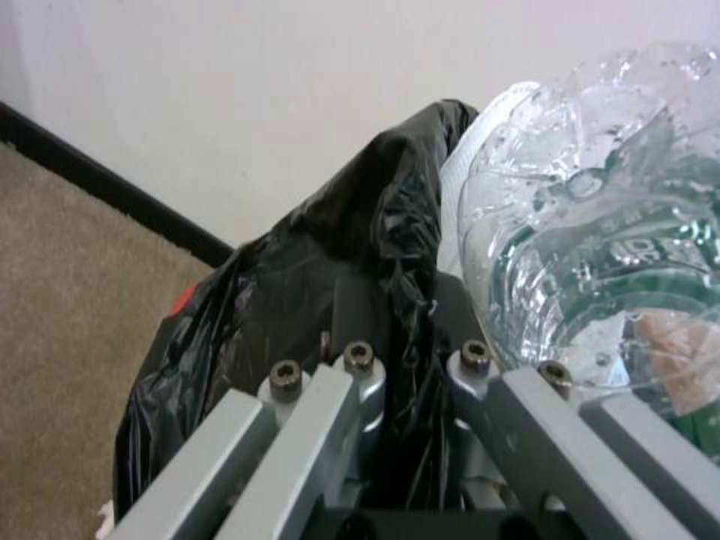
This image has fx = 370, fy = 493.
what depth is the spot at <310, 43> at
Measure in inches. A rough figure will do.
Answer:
20in.
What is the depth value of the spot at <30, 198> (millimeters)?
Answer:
541mm.
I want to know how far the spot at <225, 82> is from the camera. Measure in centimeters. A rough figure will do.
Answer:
54cm.
